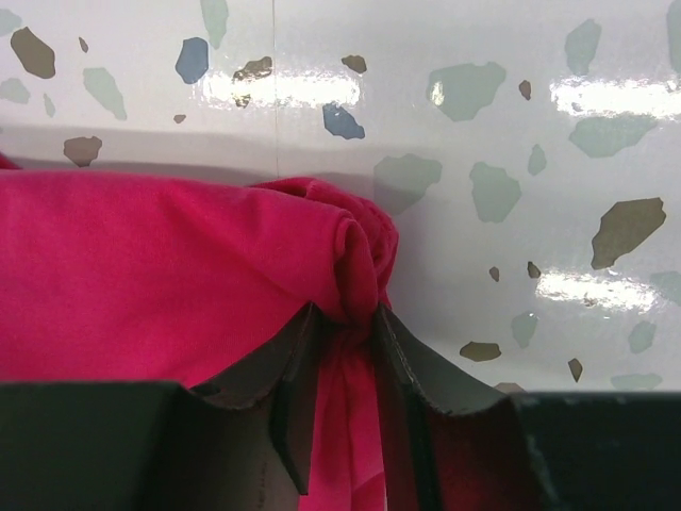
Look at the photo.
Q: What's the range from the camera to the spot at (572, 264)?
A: I'd say 13.0 cm.
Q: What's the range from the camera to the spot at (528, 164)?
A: I'd say 12.4 cm.
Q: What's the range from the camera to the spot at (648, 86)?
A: I'd say 10.9 cm.
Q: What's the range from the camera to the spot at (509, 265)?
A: I'd say 13.6 cm.
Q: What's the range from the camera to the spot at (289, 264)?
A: I'd say 12.7 cm.
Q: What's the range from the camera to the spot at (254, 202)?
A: I'd say 12.8 cm.
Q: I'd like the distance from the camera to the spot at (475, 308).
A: Around 14.4 cm.
